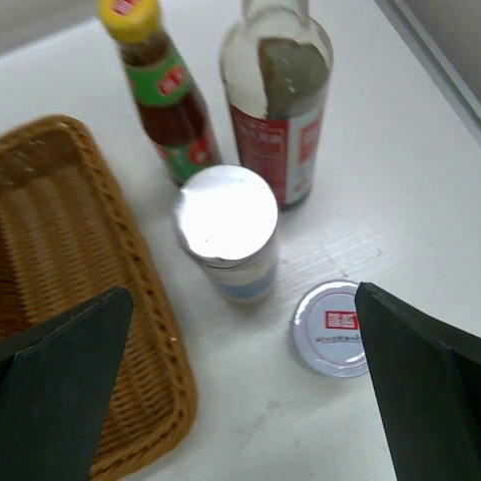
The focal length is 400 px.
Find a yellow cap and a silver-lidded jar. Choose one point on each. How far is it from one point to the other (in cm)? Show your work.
Yellow cap: at (129, 20), depth ≈ 20.4 cm
Silver-lidded jar: at (225, 209), depth ≈ 21.0 cm
Offset across the image ≈ 11.1 cm
Depth offset = 21.0 − 20.4 = 0.6 cm
Distance = √(offset across the image² + depth offset²) = √(11.1² + 0.6²) = 11.1 cm
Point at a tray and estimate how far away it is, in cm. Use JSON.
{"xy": [36, 234], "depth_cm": 36.6}
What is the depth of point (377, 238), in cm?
35.7
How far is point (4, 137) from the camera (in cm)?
33.7
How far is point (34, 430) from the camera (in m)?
0.09
